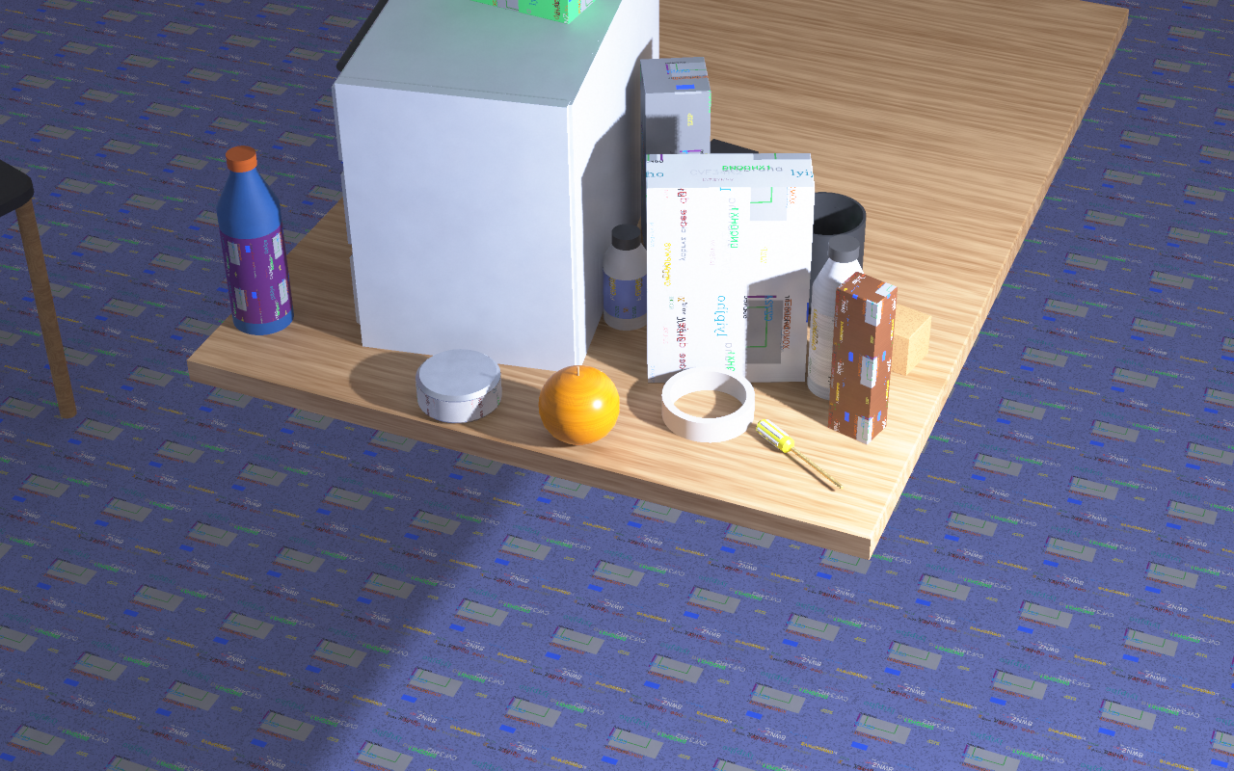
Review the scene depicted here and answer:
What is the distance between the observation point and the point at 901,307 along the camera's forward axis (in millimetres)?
2190

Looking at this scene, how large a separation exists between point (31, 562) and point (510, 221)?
155.7 cm

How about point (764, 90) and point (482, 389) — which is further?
point (764, 90)

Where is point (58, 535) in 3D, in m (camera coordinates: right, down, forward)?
(-0.886, 0.238, 3.396)

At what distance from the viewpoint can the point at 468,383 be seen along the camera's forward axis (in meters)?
2.121

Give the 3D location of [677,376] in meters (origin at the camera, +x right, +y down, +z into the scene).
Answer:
(0.060, -0.009, 2.143)

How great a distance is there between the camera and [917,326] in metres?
2.165

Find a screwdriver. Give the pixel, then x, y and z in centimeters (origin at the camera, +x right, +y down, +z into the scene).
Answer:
[787,444], at (16.5, 5.7, 207.4)

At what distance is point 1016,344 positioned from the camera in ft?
12.347

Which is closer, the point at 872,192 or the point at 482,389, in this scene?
the point at 482,389

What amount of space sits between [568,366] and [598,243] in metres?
0.175

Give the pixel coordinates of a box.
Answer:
(862, 357)

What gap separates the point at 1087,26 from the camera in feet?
9.045

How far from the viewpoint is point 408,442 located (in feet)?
11.708

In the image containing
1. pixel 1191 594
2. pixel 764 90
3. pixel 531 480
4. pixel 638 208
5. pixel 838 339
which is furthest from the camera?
pixel 531 480

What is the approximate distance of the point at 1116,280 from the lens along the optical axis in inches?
154.06

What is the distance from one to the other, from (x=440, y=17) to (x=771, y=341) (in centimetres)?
46.3

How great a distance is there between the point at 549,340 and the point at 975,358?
5.611ft

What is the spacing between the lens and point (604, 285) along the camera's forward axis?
2229 millimetres
